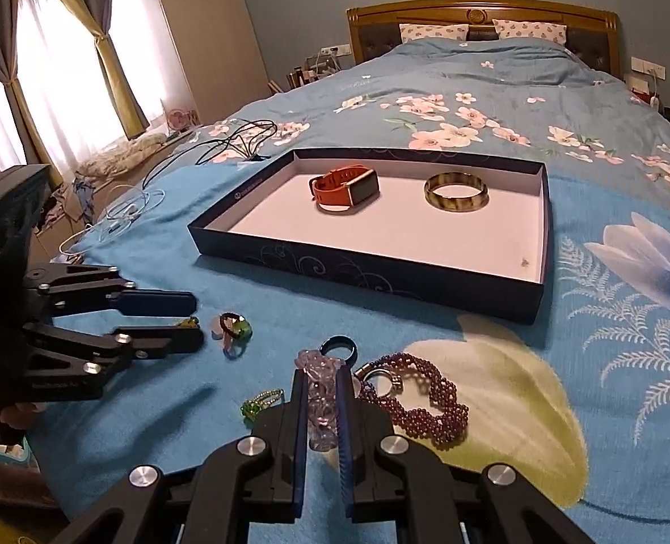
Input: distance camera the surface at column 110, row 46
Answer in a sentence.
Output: The depth is 68.5 in.
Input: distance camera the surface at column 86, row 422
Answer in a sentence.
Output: The depth is 7.3 in.
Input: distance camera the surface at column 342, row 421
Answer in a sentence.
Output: The depth is 3.5 in.
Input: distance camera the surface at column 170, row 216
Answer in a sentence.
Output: The depth is 16.1 in.
